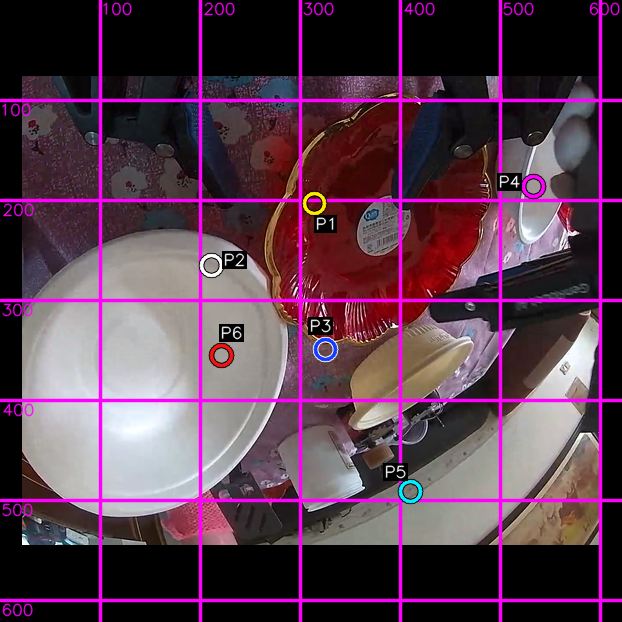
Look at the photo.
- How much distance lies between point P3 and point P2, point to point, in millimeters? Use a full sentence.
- Measured point to point, point P3 and point P2 are 138 millimetres apart.
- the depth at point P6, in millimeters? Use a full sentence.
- The distance between the lens and point P6 is 161 millimetres.
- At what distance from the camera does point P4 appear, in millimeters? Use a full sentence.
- Looking through the camera, point P4 is about 184 millimetres away.
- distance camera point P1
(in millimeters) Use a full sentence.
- The distance from the camera to point P1 comes out to 135 millimetres.
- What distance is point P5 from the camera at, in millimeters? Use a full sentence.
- Relative to the camera, point P5 sits at a depth of 1266 millimetres.
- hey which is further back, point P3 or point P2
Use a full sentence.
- As for point P3 and point P2, the farther away is point P3.
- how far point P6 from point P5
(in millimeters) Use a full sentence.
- Point P5 lies at a distance from point P6 of about 1676 millimetres.
